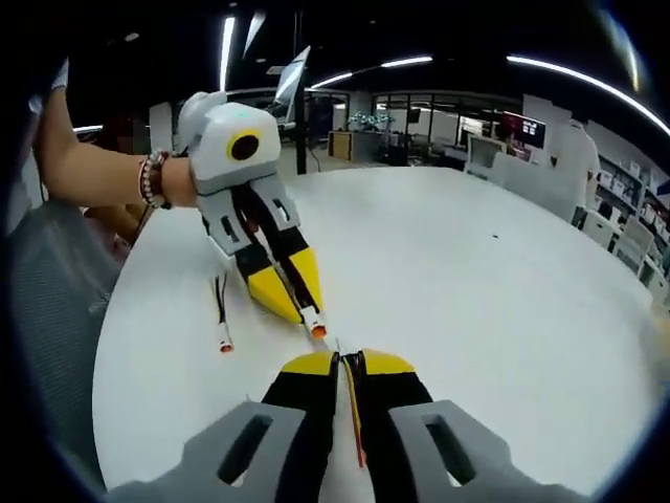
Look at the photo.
how far away is the orange-tipped connector seen at [316, 328] from the point at [416, 144] 539.3 centimetres.
how far away is the point at [385, 201] from the point at [492, 150] 199.9 centimetres.
how far away is the point at [295, 99] from the point at [326, 342] 60.0 centimetres.
how far away is the point at [159, 220] from the point at [460, 93] 596.2 centimetres.
